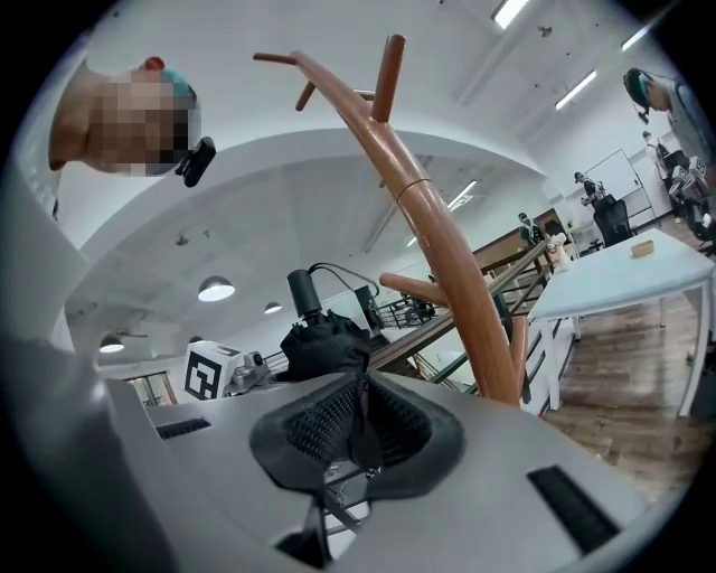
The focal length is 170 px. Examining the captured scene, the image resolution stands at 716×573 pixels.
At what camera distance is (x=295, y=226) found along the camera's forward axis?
13.366 feet

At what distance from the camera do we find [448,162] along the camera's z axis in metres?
3.70

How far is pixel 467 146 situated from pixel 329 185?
276.1 centimetres

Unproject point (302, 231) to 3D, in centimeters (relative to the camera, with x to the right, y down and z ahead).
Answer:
(-160.0, -154.1, 436.6)

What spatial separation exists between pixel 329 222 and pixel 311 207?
86.4 cm

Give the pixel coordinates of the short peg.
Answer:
(416,283)

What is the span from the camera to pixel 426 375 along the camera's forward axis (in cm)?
534.2

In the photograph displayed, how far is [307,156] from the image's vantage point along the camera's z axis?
1001 mm

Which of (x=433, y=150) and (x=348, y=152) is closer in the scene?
(x=348, y=152)

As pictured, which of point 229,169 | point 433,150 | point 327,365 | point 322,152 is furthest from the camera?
point 433,150

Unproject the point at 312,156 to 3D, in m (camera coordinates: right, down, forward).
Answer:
(-0.351, -0.956, 1.021)

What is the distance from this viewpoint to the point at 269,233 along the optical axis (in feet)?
12.45

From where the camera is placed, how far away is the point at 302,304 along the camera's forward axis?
229mm

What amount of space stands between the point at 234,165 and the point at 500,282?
191.7cm

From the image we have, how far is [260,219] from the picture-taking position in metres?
3.28

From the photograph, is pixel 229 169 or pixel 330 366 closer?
pixel 330 366

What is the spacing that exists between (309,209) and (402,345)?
3971 millimetres

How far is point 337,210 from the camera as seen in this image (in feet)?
13.84
